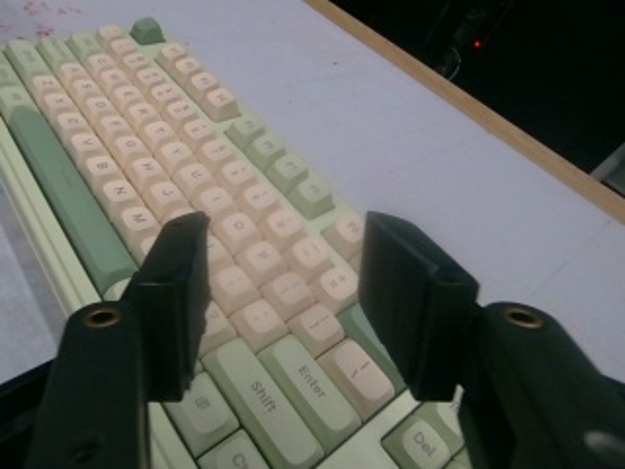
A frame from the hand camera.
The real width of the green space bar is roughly 1.8 centimetres.
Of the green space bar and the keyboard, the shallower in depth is the green space bar.
